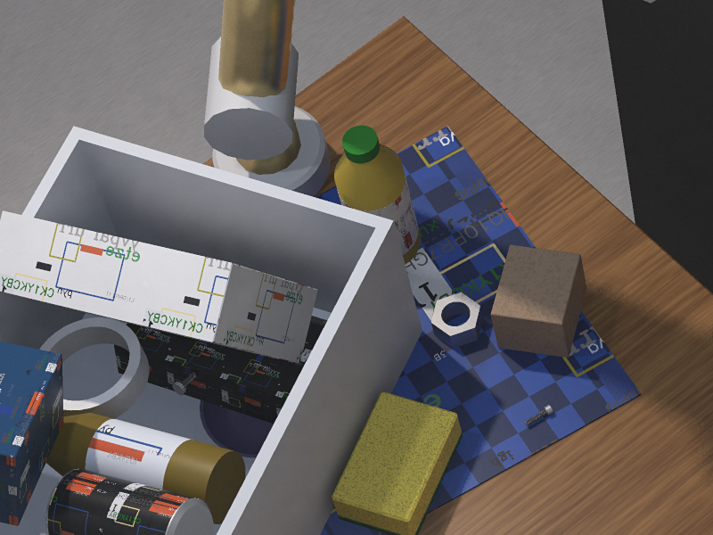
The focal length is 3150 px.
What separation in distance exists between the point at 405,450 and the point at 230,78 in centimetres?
35.1

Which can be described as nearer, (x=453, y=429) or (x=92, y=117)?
(x=453, y=429)

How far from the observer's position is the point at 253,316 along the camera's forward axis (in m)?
2.520

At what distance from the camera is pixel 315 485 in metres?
2.561

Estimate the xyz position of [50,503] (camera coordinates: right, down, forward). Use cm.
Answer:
(-24.2, 18.7, 249.0)

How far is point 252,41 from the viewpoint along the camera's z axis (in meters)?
2.605

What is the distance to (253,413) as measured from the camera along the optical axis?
2.622m

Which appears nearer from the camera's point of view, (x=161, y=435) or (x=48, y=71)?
(x=161, y=435)

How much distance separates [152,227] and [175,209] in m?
0.054

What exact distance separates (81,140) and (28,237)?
0.453ft

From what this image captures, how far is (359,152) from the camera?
2.617m

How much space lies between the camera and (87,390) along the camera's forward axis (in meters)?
2.712

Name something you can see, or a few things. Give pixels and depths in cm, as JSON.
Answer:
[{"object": "bolt", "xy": [540, 415], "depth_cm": 262.6}, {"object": "bottle", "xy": [377, 185], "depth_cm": 264.0}]

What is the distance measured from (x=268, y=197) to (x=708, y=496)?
435 millimetres

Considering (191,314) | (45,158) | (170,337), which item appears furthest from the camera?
(45,158)

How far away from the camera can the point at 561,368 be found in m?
2.654

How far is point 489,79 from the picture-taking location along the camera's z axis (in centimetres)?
365.0

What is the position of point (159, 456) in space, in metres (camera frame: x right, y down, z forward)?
(-0.157, 0.151, 2.506)
